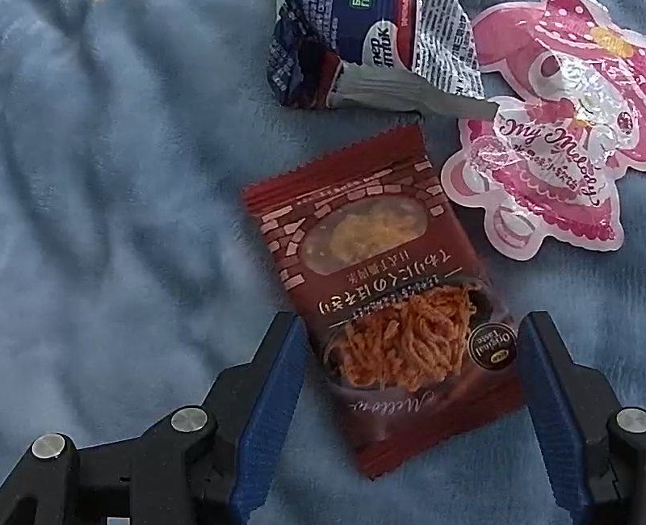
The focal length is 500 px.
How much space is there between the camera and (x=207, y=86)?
0.156 m

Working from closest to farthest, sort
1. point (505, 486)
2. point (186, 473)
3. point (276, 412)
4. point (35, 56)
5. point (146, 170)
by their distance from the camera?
point (186, 473) < point (276, 412) < point (505, 486) < point (146, 170) < point (35, 56)

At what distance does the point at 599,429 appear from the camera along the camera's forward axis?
72 mm

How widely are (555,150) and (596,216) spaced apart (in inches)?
0.95

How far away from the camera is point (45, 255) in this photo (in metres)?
0.145

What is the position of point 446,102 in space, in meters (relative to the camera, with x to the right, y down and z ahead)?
(0.035, -0.046, 0.134)

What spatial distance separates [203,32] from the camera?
0.162 meters

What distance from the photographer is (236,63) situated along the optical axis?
158mm

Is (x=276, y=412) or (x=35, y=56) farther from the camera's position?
(x=35, y=56)

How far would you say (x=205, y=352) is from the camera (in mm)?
134

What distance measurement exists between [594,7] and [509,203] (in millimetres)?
100

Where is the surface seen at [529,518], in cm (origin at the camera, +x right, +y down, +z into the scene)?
(5.3, 7.3, 11.6)

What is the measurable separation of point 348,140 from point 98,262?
0.086 m

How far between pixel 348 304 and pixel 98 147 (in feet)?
0.323

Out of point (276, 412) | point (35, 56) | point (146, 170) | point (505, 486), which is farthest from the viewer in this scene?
point (35, 56)

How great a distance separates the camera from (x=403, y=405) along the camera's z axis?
0.402 ft

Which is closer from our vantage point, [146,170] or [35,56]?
[146,170]

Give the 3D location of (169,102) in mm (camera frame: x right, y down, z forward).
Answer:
(-53, -51, 155)

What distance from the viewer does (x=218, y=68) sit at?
0.517 feet

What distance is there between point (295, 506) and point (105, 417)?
5.9 cm

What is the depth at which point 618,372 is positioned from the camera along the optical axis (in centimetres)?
12.4

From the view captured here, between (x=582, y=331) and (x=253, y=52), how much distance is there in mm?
139
